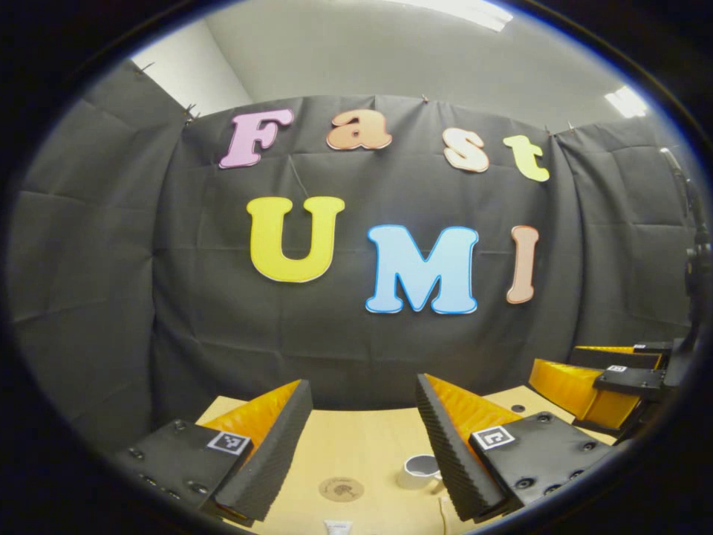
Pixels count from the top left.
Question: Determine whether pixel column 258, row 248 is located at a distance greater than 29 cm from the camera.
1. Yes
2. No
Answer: 1

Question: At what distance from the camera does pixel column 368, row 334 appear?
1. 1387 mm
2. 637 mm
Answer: 2

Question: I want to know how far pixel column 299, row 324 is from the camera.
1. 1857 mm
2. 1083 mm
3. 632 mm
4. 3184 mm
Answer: 3

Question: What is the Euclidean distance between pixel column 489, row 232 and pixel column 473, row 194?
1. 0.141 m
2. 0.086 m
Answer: 1

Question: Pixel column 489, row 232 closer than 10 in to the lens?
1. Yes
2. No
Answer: 2

